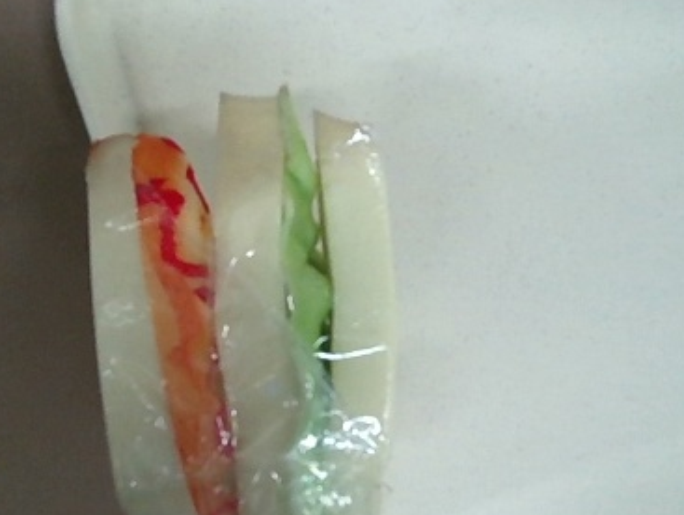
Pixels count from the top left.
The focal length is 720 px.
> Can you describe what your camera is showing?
A plastic-wrapped sandwich with pale bread, an orange-and-red filling and a green leafy filling rests on a whitish surface, with a dark area along the left edge.
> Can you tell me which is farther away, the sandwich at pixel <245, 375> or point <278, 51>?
Point <278, 51>.
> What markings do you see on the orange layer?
Irregular red streaks and blotches
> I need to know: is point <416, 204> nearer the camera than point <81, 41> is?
No.
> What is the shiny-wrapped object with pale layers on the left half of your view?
It looks like a sandwich wrapped in clear plastic.
